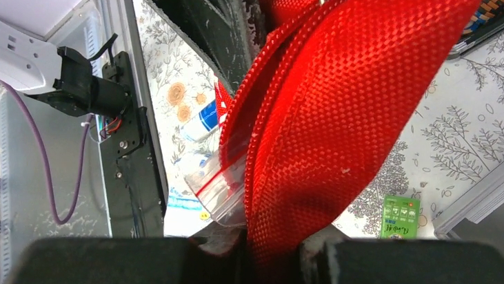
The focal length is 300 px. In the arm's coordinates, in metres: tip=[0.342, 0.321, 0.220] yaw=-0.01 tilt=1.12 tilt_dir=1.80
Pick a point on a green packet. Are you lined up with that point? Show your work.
Green packet: pixel (399, 224)
Going straight down, the gripper lands at: (359, 195)
Offset right in the picture ≈ 0.041 m
Offset up in the picture ≈ -0.031 m
Picture right, in the arm's axes = (cos(yaw), sin(yaw)) = (cos(-0.01), sin(-0.01)) = (1.000, -0.010)
Picture up, in the arm's axes = (-sin(yaw), cos(yaw)) = (0.010, 1.000)
Move = offset right · picture right + offset up · picture up = 0.041 · (1.000, -0.010) + (-0.031) · (0.010, 1.000) = (0.041, -0.031) m
Target = tip + move = (0.342, 0.321) + (0.041, -0.031) = (0.383, 0.290) m
Length of the move = √(0.041² + (-0.031)²) = 0.051 m
Lined up (within 0.02 m)? 0.051 ≥ 0.02, so no
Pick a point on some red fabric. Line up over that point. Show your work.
Red fabric: pixel (351, 58)
Going straight down, the gripper lands at: (359, 195)
Offset right in the picture ≈ 0.058 m (as if seen from straight overhead; perspective puts the point's pixel left of the landing spot)
Offset up in the picture ≈ 0.019 m
Picture right, in the arm's axes = (cos(yaw), sin(yaw)) = (cos(-0.01), sin(-0.01)) = (1.000, -0.010)
Picture up, in the arm's axes = (-sin(yaw), cos(yaw)) = (0.010, 1.000)
Move = offset right · picture right + offset up · picture up = 0.058 · (1.000, -0.010) + 0.019 · (0.010, 1.000) = (0.058, 0.018) m
Target = tip + move = (0.342, 0.321) + (0.058, 0.018) = (0.400, 0.339) m
Length of the move = √(0.058² + 0.018²) = 0.061 m
Lined up before the move (within 0.02 m)? 0.061 ≥ 0.02, so no
